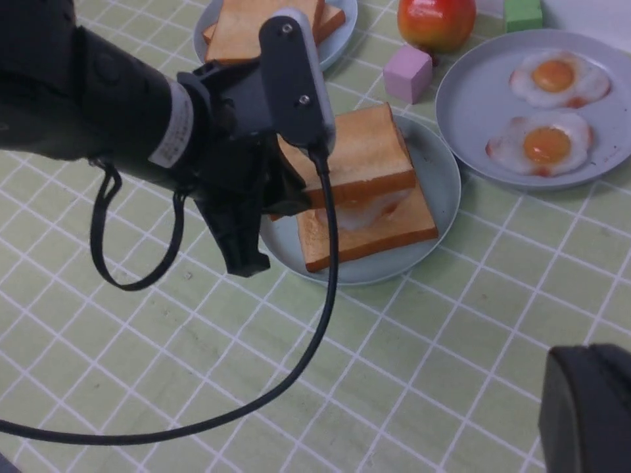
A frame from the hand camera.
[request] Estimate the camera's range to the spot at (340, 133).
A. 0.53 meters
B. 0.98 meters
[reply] A.
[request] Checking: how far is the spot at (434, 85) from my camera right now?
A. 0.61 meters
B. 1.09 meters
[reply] A.
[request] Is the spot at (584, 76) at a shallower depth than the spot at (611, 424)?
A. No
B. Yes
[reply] A.
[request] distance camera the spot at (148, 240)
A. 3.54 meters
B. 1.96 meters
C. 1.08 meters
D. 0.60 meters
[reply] D.
